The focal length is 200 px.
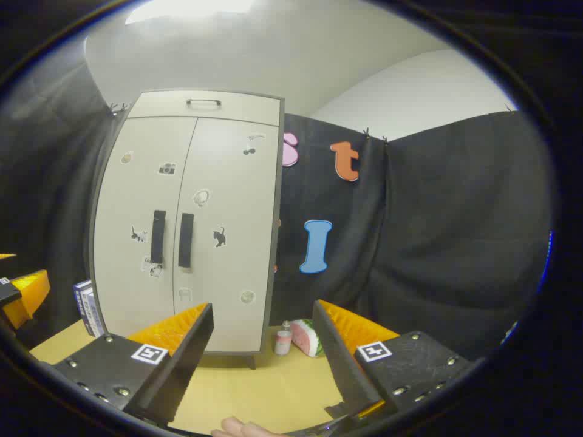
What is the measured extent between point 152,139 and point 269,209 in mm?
442

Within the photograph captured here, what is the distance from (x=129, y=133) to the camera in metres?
0.403

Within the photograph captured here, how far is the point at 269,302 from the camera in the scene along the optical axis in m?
0.499

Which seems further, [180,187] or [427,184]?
[427,184]

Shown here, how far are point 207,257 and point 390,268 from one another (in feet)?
3.089

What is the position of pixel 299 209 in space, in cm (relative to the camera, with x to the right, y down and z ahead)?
(4.4, -5.2, 101.8)

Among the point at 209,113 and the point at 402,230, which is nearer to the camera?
the point at 209,113

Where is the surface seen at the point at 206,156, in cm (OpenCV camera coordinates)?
(-23.0, -19.7, 47.6)

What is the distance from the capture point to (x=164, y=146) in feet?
1.461

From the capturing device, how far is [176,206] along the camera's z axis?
443mm

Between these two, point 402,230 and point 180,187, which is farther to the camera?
point 402,230

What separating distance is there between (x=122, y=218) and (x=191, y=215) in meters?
0.236

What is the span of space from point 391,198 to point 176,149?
3.507 ft

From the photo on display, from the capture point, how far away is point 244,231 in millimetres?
494

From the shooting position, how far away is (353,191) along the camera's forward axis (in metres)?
1.103

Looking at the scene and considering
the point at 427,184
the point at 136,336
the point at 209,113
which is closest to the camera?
the point at 136,336

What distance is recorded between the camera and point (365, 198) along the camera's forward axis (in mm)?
1086

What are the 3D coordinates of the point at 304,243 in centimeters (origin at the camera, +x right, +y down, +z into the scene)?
(7.1, 14.8, 102.8)

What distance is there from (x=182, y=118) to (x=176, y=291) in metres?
0.599

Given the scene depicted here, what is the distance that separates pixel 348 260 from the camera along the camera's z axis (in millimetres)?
1079

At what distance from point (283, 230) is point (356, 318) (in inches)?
34.74

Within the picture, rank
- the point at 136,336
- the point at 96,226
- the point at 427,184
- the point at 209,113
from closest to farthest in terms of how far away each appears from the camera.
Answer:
the point at 136,336, the point at 96,226, the point at 209,113, the point at 427,184

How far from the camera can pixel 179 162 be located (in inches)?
17.84
